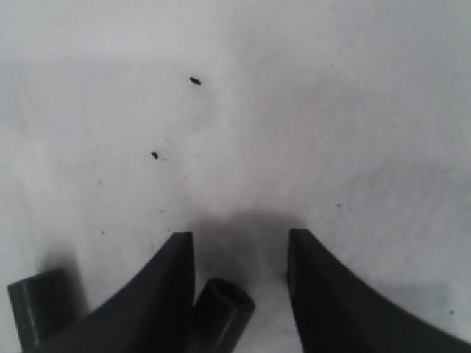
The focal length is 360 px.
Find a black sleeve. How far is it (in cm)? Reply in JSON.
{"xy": [224, 308], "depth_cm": 10.6}
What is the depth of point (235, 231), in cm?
12.7
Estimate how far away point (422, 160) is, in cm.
12.1
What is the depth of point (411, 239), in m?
0.120
